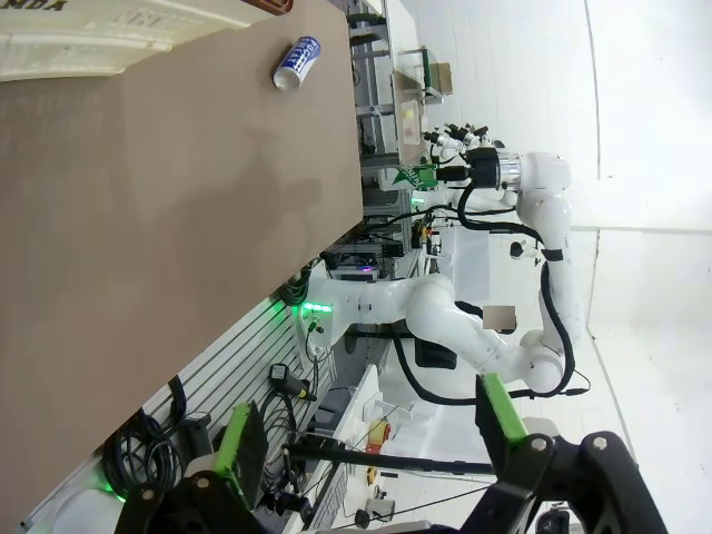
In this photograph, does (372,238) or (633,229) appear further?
(633,229)

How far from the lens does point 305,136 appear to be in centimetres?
76.5

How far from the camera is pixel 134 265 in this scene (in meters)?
0.378

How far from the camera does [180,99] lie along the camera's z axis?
0.424 meters

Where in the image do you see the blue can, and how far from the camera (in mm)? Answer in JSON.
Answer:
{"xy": [298, 61], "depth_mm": 623}

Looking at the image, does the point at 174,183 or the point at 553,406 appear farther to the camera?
the point at 553,406

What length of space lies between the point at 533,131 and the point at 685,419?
121.62 inches

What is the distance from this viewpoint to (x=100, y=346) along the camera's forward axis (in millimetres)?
333

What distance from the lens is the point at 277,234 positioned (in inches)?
26.61

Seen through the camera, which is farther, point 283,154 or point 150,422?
point 283,154

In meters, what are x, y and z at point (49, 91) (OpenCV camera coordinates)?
(-0.271, -0.159, 0.252)

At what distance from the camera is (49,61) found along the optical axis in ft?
0.703

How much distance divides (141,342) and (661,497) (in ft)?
9.419

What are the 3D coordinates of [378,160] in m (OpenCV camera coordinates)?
(0.154, -0.880, 3.059)

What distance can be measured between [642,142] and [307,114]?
4.037 m

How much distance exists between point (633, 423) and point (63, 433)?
341.6cm

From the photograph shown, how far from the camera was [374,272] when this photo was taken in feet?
10.381

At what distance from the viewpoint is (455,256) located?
3.411 meters
